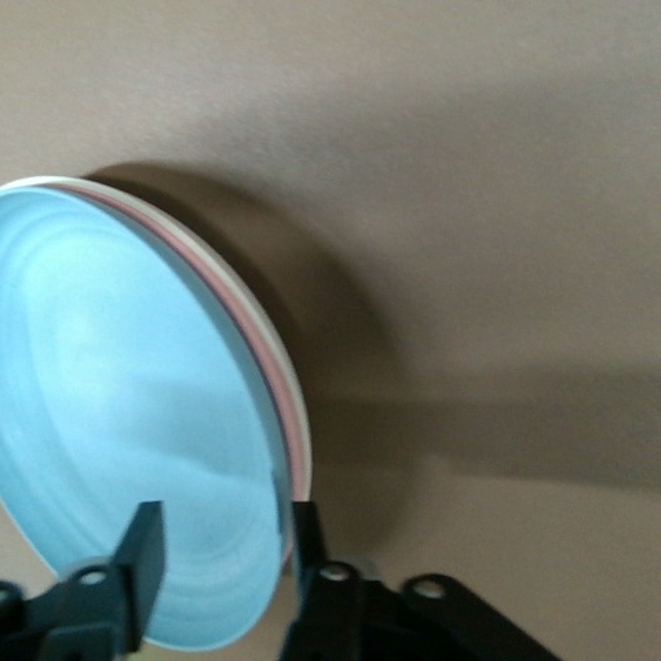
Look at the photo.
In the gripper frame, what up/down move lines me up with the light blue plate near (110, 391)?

Up by 2.5 cm

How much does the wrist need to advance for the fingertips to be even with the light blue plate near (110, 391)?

7.5 cm

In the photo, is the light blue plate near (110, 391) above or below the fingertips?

Above

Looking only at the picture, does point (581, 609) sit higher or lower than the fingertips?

Lower

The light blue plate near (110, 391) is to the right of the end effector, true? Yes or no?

No

